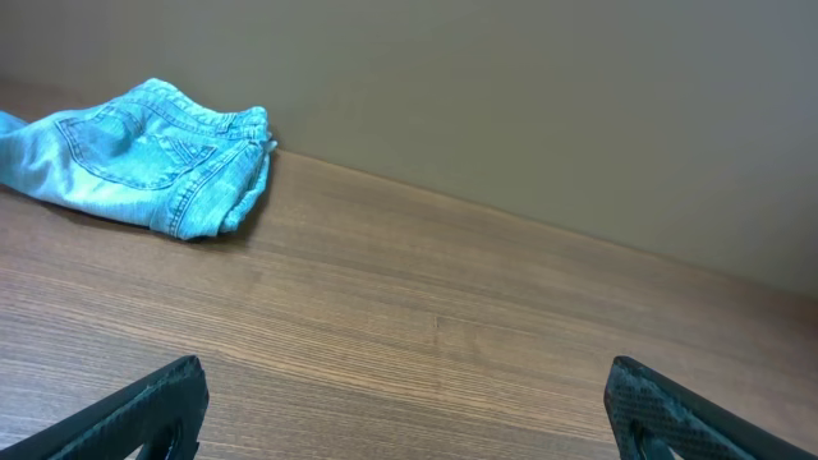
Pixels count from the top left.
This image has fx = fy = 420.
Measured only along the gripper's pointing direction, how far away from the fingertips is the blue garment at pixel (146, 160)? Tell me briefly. 0.342 meters from the fingertips.
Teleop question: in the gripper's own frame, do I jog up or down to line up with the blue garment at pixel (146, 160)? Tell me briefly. You'd move down.
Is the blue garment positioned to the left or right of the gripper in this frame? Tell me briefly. For the blue garment, it's left.
